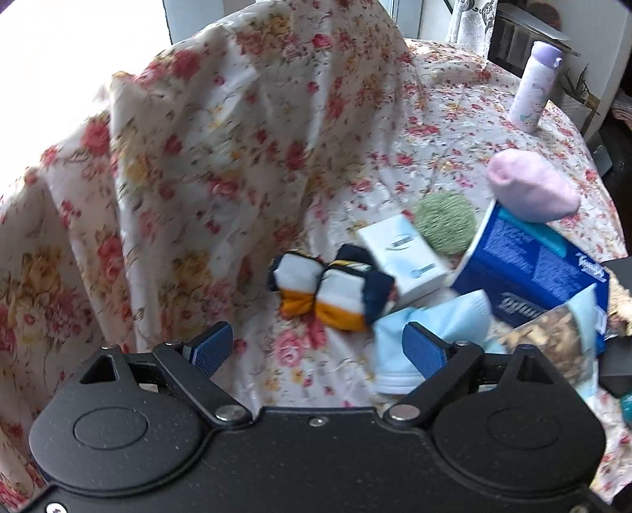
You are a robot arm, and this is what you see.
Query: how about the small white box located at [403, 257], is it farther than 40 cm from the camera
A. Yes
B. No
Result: B.
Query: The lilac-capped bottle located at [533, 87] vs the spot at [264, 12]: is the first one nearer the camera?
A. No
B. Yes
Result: A.
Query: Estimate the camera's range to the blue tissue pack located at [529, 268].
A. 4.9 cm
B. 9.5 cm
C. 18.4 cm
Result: C.
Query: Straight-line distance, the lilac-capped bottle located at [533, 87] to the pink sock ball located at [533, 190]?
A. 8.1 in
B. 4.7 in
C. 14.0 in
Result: C.
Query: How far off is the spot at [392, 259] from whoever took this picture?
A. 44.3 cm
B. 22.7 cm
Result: B.
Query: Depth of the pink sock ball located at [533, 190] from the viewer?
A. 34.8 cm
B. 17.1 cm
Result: B.
